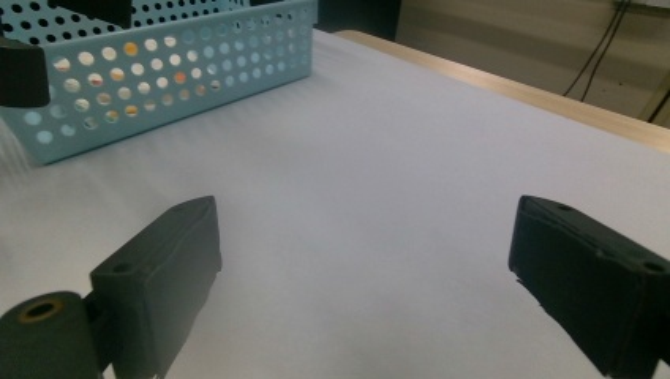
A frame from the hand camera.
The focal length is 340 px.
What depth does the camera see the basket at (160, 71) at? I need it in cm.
27.7 cm
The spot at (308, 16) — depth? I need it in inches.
13.6 in
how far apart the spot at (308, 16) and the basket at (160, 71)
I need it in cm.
15.5 cm
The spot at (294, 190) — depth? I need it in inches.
9.5 in
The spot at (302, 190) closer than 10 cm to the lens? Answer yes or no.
no
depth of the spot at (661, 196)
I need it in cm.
24.0 cm
